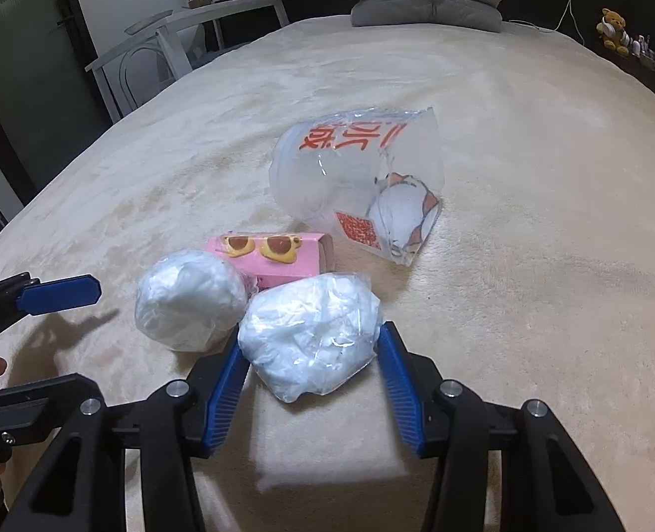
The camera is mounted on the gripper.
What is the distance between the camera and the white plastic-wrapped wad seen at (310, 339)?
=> It's about 10.2 centimetres away.
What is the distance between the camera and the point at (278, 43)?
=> It's about 80.0 centimetres away.
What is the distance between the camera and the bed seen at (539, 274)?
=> It's about 13.1 centimetres away.
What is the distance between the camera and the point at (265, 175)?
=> It's about 22.4 centimetres away.
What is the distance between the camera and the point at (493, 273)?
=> It's about 13.8 centimetres away.
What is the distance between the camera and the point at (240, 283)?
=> It's about 11.9 centimetres away.
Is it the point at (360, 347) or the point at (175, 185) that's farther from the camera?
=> The point at (175, 185).
